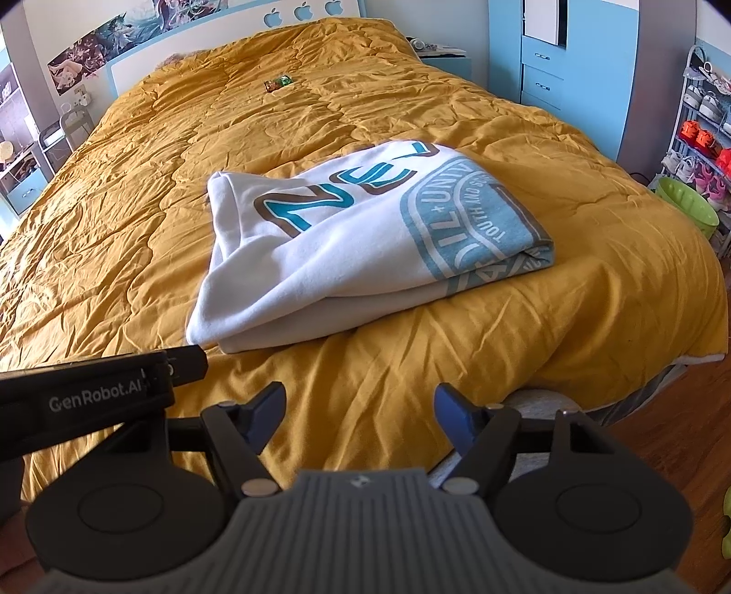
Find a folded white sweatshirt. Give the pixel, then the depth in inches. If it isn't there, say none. (346, 238), 8.4 in
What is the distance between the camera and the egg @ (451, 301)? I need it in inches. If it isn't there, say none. none
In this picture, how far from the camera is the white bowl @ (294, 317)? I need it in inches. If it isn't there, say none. none
